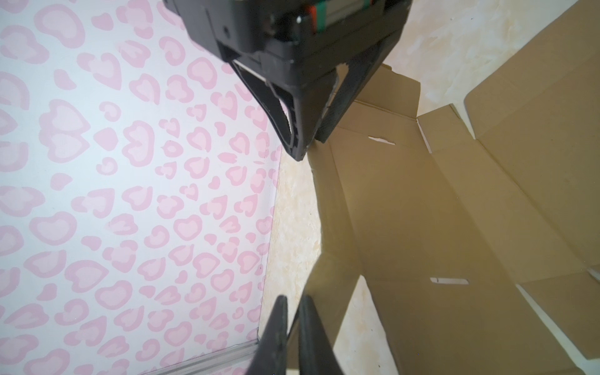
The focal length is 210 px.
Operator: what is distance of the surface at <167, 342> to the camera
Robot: 60.2 centimetres
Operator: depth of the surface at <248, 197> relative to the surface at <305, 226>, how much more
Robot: 13.5 centimetres
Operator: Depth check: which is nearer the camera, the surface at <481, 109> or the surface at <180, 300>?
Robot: the surface at <481, 109>
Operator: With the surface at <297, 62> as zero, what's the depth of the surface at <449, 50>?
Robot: 21.2 centimetres
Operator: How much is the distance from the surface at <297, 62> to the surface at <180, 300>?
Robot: 71.3 centimetres
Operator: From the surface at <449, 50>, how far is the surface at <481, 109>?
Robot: 9.2 centimetres
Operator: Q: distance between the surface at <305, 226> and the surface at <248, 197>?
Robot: 22.5 centimetres
